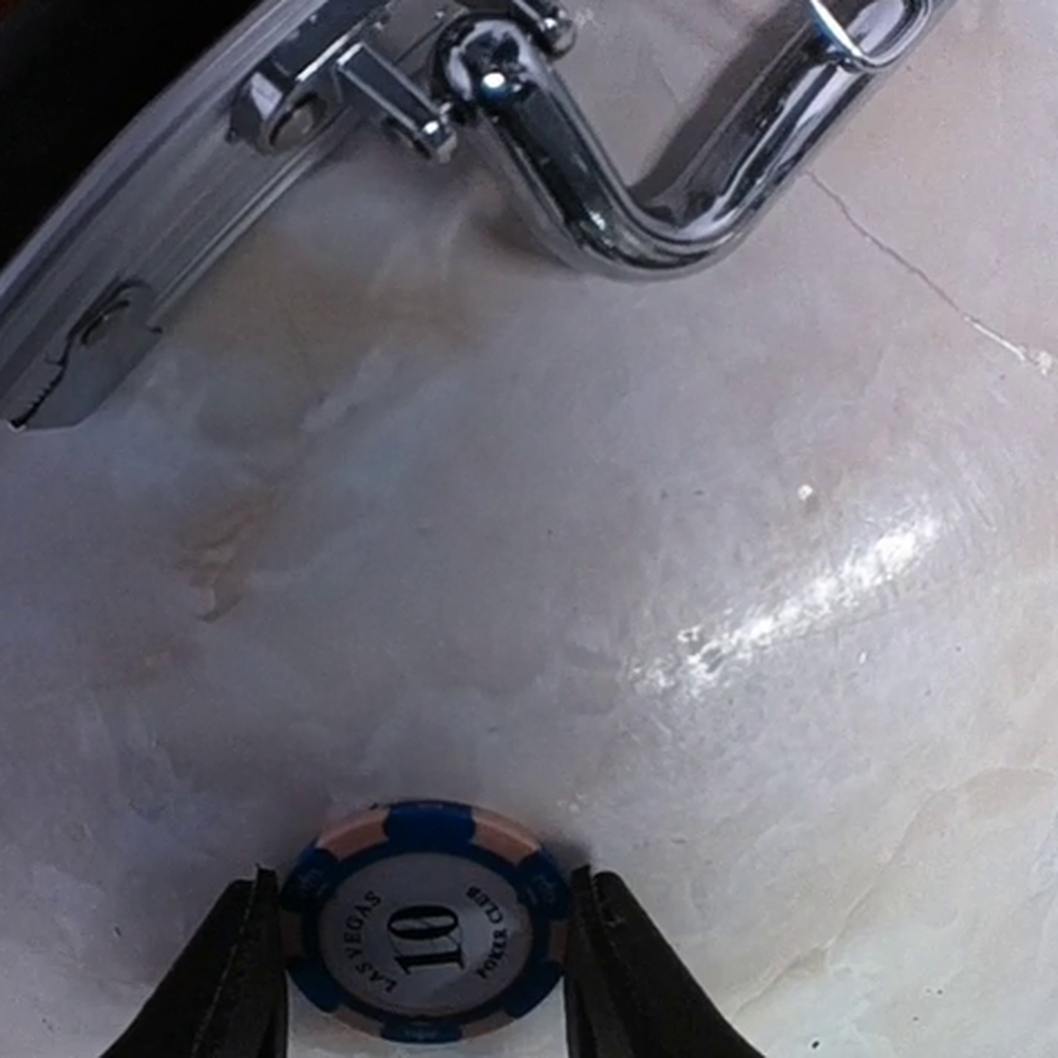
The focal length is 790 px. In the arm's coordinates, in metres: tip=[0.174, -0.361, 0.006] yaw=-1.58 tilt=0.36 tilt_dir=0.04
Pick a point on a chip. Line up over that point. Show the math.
Chip: at (426, 907)
Where the gripper would land: (421, 914)
Gap right in the image ≈ 0.001 m
Gap up in the image ≈ 0.004 m
Image right, in the arm's axes = (cos(yaw), sin(yaw)) = (cos(-1.58), sin(-1.58)) = (-0.009, -1.000)
Image up, in the arm's axes = (-sin(yaw), cos(yaw)) = (1.000, -0.009)
Move = gap right × image right + gap up × image up = 0.001 × (-0.009, -1.000) + 0.004 × (1.000, -0.009) = (0.004, -0.001) m
Target = tip + move = (0.174, -0.361) + (0.004, -0.001) = (0.178, -0.362) m
Distance to move = √(0.004² + (-0.001)²) = 0.004 m
Lined up to begin with (within 0.02 m)? 0.004 < 0.02, so yes
